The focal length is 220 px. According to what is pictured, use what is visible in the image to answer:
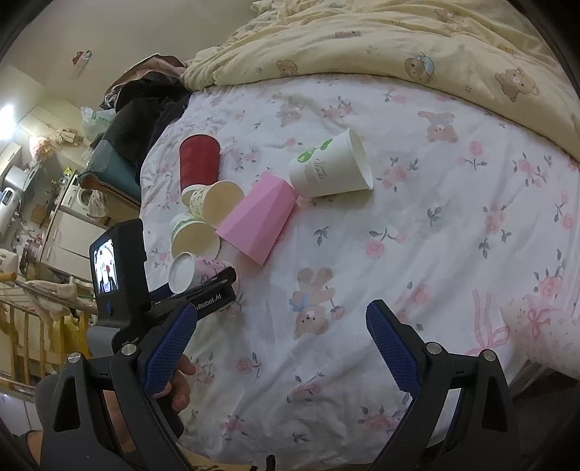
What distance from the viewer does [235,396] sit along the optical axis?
217mm

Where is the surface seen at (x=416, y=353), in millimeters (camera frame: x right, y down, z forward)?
(52, 43, 66)

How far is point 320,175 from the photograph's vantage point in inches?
8.83

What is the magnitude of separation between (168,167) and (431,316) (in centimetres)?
63.6

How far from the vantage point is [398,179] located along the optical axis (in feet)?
0.721

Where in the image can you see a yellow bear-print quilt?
[399, 40]

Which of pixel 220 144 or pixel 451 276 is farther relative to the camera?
pixel 220 144

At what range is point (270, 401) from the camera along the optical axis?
0.627 feet

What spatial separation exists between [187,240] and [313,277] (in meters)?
0.175

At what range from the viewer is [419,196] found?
0.655ft

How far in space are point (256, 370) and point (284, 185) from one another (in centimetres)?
21.7

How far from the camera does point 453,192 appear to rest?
17.5cm

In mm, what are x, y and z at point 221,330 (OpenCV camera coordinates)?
(-79, 118, 272)

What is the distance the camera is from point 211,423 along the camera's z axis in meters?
0.205

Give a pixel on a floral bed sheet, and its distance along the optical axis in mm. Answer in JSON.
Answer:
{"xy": [435, 236], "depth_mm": 177}

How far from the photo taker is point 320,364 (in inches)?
7.44

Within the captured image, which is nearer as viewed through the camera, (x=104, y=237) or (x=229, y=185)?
(x=104, y=237)

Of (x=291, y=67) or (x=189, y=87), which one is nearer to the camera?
(x=291, y=67)

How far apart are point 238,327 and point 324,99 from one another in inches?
14.65
